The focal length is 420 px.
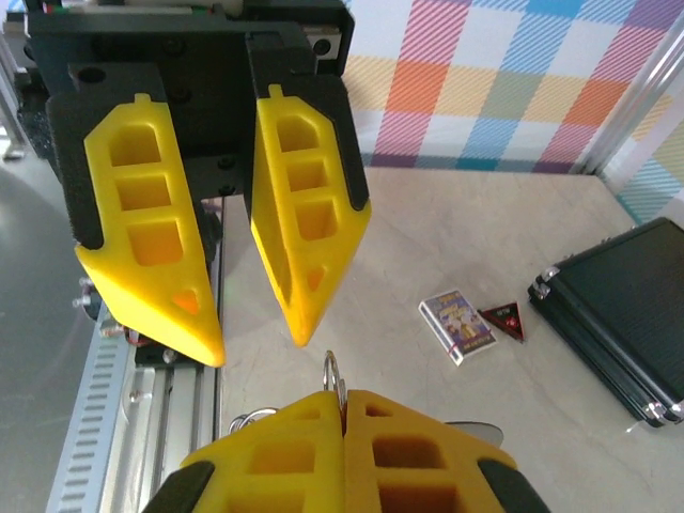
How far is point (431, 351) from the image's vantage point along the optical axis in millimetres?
502

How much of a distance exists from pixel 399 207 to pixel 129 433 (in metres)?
0.47

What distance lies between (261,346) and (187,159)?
0.35 meters

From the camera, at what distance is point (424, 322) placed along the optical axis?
0.53 m

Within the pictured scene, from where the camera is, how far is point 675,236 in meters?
0.61

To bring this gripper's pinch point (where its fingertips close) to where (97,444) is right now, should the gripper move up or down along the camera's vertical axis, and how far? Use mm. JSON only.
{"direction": "down", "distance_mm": 136}

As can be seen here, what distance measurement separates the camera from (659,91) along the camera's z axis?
0.73m

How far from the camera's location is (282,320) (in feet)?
1.64

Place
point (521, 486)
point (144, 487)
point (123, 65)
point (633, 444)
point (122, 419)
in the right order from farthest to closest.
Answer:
1. point (633, 444)
2. point (122, 419)
3. point (144, 487)
4. point (123, 65)
5. point (521, 486)

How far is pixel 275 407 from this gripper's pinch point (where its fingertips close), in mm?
362

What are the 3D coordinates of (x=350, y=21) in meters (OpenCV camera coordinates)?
(0.005, -0.084, 0.148)

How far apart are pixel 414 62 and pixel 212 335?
659mm

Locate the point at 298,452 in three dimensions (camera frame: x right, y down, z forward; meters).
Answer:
(-0.007, 0.034, 0.072)

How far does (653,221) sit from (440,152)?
1.181ft

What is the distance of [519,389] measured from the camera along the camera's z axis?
1.595ft

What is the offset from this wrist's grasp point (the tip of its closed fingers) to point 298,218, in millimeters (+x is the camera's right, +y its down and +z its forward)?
(-11, -45, 17)

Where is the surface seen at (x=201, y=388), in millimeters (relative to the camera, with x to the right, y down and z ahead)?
(-140, 135, 432)

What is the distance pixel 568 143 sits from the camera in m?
0.83

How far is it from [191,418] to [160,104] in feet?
1.24

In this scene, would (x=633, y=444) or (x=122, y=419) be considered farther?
(x=633, y=444)

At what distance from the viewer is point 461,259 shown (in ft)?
2.01

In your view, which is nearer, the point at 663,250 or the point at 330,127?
the point at 330,127

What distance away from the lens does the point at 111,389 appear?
0.41m

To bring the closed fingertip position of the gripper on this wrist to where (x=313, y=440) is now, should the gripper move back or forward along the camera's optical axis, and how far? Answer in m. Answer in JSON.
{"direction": "back", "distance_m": 0.022}

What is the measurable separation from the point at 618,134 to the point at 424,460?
93.8 cm

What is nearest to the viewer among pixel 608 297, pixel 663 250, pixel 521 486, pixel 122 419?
pixel 521 486

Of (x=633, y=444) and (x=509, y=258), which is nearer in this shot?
(x=633, y=444)
